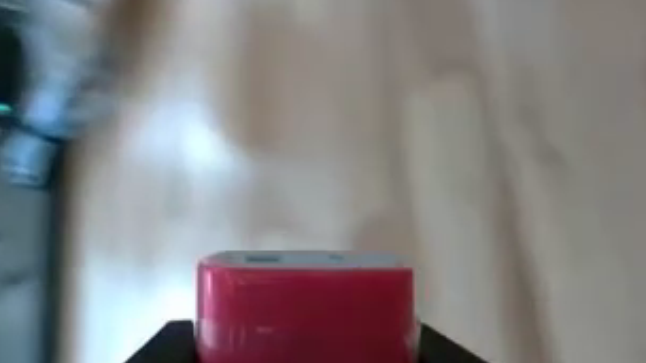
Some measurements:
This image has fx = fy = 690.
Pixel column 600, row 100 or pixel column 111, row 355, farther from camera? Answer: It would be pixel column 111, row 355.
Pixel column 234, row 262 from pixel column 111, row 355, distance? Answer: Just about 424 mm.
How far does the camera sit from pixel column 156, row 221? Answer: Somewhere near 475 mm.
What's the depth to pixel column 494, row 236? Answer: Roughly 279 mm.
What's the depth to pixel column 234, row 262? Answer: The depth is 87 mm.
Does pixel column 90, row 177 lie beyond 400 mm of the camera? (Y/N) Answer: Y
